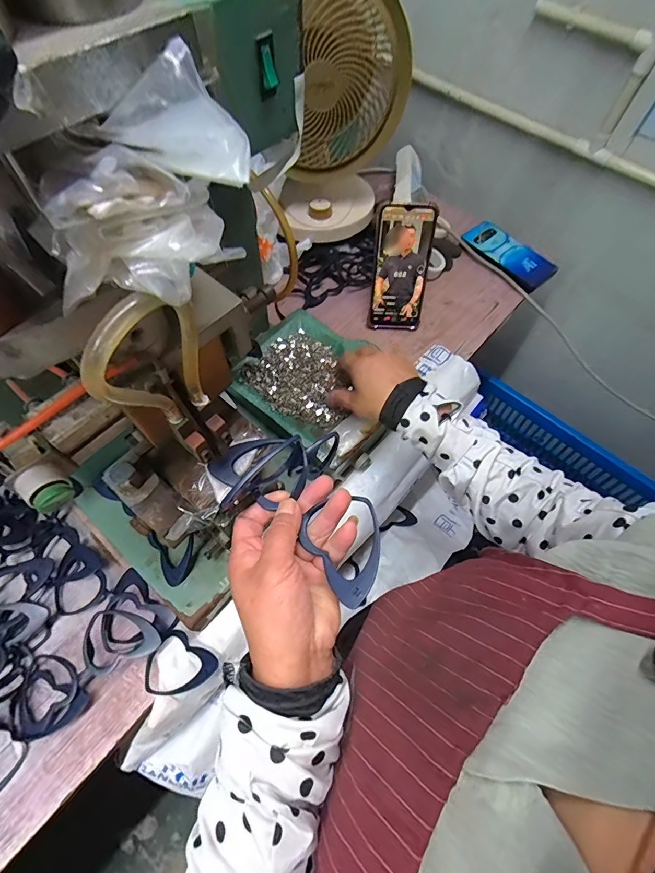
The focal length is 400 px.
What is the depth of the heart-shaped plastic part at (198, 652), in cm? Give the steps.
Opposite edges: (198, 646), (153, 695)
Physical size parallel to the image plane ≈ 6.5 cm
Size in the image = sqrt((198 - 153)^2 + (695 - 646)^2) = 67 px
Depth = focal length * physical size / size in the image = 400 * 6.5 / 67 = 38.8 cm
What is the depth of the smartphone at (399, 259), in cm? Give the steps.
Opposite edges: (409, 203), (397, 329)
Physical size parallel to the image plane ≈ 18.1 cm
Size in the image = sqrt((409 - 397)^2 + (329 - 203)^2) = 127 px
Depth = focal length * physical size / size in the image = 400 * 18.1 / 127 = 57.0 cm
